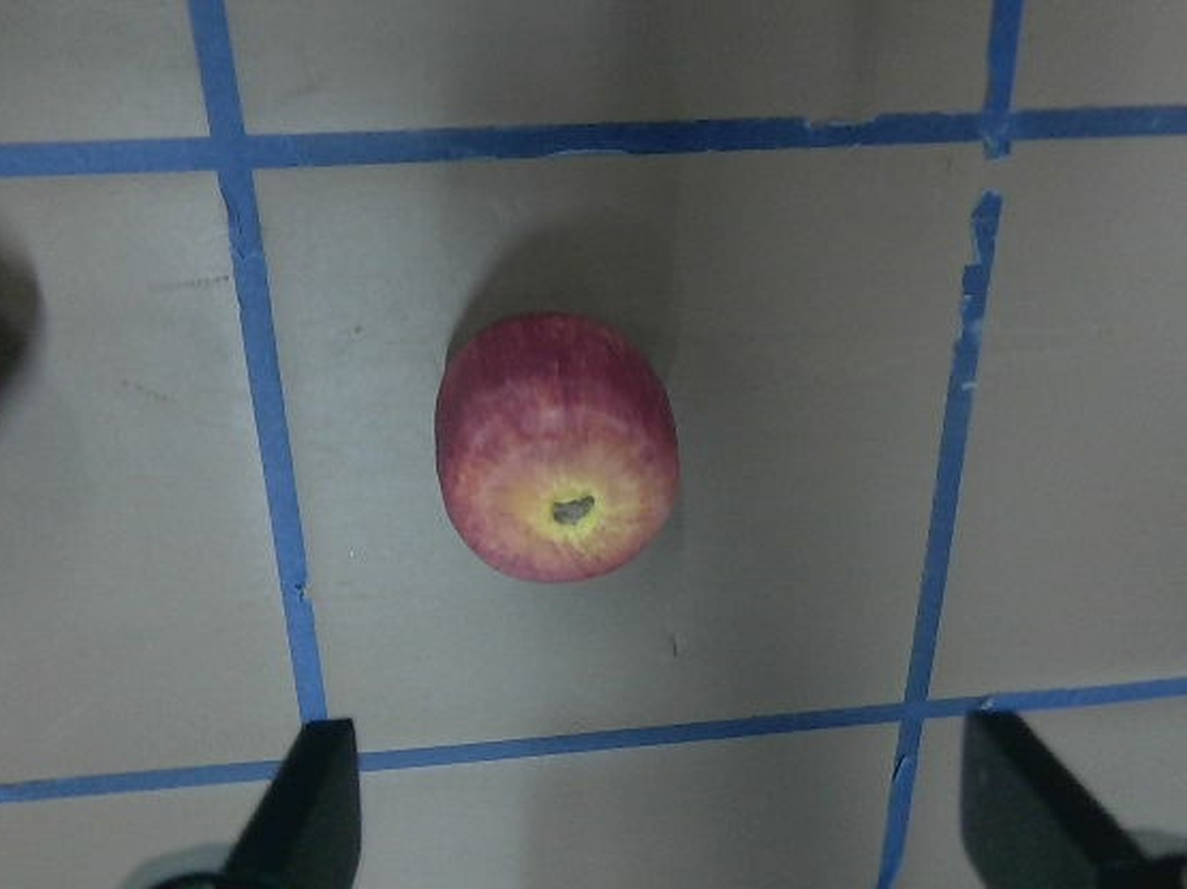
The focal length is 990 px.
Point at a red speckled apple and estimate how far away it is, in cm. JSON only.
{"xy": [559, 466], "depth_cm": 25.5}
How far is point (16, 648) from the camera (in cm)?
32.9
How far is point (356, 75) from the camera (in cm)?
27.0
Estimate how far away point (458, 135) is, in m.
0.278
